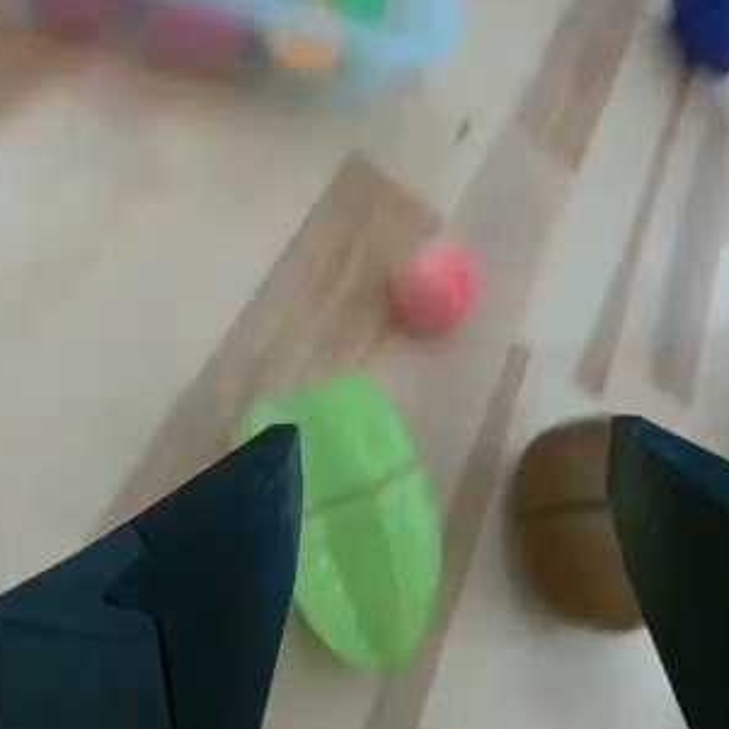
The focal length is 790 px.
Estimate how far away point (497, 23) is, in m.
0.374
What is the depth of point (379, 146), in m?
0.303
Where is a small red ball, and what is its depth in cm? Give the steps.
Pixel: (437, 277)
Opposite edges: (401, 323), (469, 255)
Apparent size = √((469 - 401)² + (323 - 255)²) = 96 px
Physical size ≈ 3.3 cm
Distance from the camera = focal length × physical size / apparent size = 790 × 3.3 / 96 = 27.2 cm
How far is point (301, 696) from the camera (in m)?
0.209
